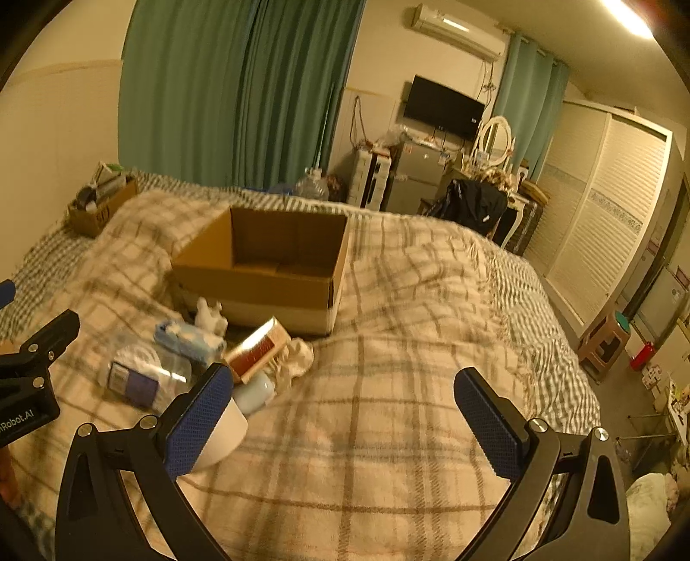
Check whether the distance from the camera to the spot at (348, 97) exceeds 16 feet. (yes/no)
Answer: No
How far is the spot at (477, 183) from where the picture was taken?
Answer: 4.4 feet
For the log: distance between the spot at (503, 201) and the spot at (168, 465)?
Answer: 5.7 feet
